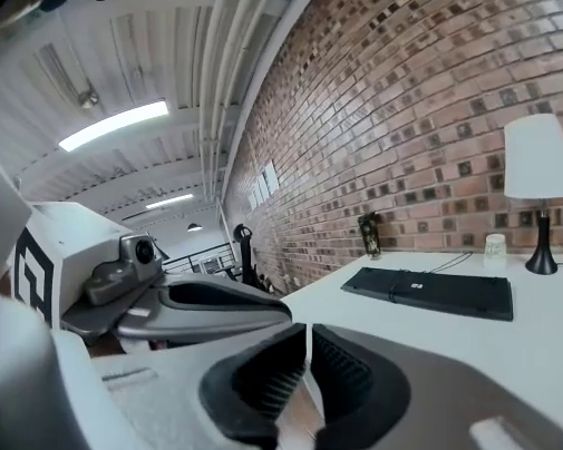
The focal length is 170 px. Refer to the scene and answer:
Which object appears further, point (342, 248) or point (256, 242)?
point (256, 242)

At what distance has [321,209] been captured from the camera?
1105 millimetres

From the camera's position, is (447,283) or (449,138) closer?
(447,283)

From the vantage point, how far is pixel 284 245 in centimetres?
182.6

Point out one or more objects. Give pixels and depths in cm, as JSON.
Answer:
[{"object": "keyboard", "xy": [428, 291], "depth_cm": 28.1}]

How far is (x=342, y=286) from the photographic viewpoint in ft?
1.586

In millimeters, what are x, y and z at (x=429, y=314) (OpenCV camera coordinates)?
(300, 183, 235)

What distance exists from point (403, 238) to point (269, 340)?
0.756 m

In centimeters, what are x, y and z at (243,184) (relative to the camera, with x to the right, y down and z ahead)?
(-62.9, -67.0, 276.8)

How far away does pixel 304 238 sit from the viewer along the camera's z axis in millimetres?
1403

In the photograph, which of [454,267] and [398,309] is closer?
[398,309]

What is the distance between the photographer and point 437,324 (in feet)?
0.658

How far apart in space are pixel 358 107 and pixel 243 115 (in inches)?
75.48

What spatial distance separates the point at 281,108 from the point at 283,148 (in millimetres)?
333

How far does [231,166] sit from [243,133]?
123.9 cm

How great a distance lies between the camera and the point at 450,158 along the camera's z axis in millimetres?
375

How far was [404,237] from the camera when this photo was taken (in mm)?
608

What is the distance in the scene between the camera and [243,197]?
2980mm
